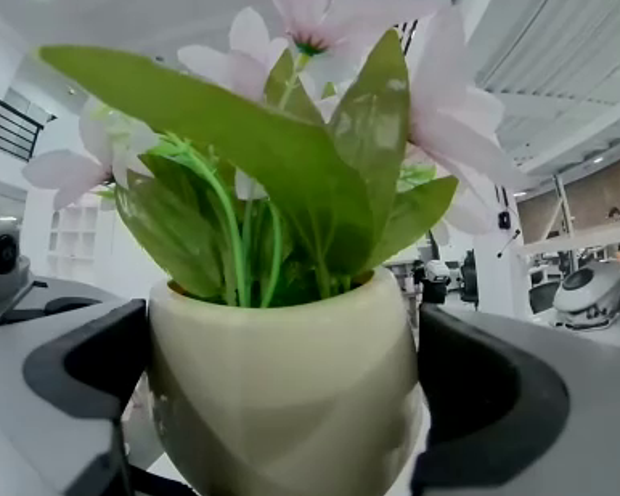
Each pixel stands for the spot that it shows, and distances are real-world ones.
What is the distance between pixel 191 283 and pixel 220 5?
5.37 m

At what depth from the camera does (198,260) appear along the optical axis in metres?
0.10

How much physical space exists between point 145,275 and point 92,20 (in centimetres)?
508.7

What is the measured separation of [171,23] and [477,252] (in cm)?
589.5

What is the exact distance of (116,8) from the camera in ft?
7.20

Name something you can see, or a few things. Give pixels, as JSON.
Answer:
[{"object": "cream pot", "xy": [285, 402]}]

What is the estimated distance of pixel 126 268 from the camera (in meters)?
2.34

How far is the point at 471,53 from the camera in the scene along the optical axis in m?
1.07

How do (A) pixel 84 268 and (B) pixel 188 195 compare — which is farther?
(A) pixel 84 268

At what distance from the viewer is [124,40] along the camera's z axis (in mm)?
2919

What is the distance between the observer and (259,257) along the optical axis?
10.6 cm

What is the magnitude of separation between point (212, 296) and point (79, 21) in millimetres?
6324

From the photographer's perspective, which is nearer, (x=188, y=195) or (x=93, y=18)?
(x=188, y=195)

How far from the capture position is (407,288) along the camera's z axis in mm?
4732

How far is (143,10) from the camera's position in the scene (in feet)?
8.04

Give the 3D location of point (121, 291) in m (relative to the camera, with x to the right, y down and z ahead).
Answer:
(-2.073, 0.599, 2.328)

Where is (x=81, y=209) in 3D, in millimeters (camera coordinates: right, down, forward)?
(-2615, -284, 2088)
